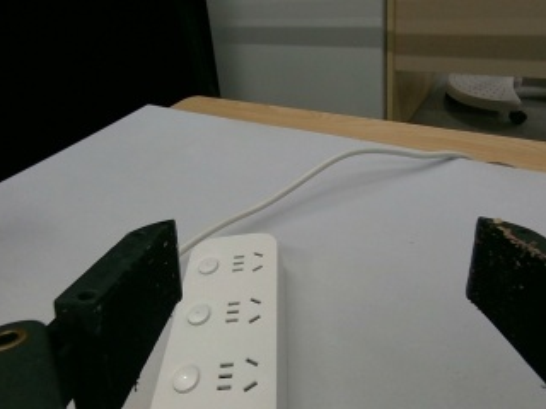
(1) I want to know how far the point at x=381, y=29 is from the camera. Answer in centimetres. Format: JSON
Solution: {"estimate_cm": 126.5}
(2) Is it the point at x=522, y=169 or the point at x=383, y=311 that's closer to the camera? Format: JSON
Solution: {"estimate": "point at x=383, y=311"}
(3) How far is the point at x=299, y=157 from where the picture was taken? Answer in centimetres. Format: JSON
Solution: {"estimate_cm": 42.5}
